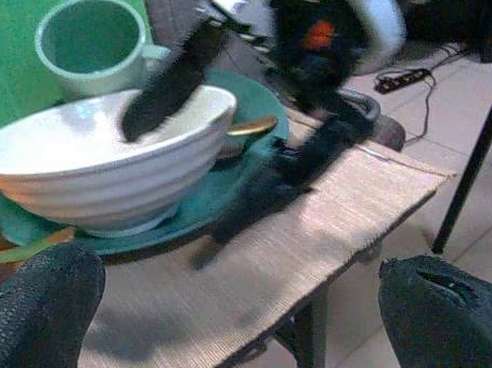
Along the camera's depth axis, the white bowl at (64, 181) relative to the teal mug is closer.
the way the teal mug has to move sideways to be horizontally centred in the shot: right.
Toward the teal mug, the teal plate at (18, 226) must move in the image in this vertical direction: up.
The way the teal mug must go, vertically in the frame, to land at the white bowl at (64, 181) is down.
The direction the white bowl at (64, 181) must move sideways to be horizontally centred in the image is right.
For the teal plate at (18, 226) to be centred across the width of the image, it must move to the right.
